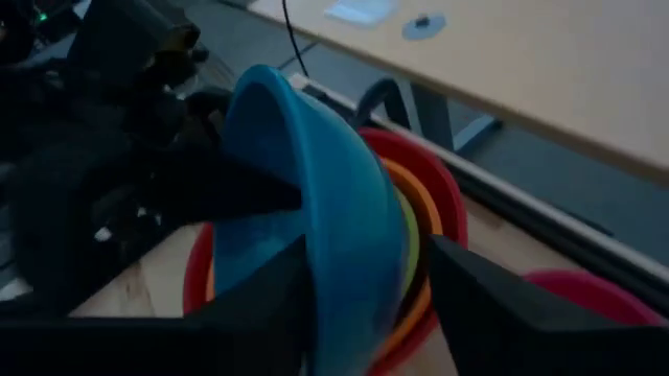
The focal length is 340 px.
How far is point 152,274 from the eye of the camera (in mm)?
484

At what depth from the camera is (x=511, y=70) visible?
17.06 inches

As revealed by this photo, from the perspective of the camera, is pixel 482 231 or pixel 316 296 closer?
pixel 316 296

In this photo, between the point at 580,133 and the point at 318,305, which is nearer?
the point at 318,305

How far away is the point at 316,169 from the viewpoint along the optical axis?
0.289 ft

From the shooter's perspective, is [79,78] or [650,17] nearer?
[79,78]

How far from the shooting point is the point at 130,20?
17.5cm

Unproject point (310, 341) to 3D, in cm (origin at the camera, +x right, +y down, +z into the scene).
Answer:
(-0.6, 3.7, 8.3)

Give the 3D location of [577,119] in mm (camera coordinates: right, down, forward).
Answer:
(252, -73, 353)

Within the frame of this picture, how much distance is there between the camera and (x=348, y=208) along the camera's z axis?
9.2 centimetres

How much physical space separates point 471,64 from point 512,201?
0.22 m

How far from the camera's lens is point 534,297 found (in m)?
0.07

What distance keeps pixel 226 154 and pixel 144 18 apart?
85 mm

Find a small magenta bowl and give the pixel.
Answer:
[580, 298]

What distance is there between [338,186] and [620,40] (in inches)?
19.20

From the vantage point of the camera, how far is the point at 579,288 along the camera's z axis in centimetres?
24.6

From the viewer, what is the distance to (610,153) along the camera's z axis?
32.5 centimetres

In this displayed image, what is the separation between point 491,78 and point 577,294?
0.29 m
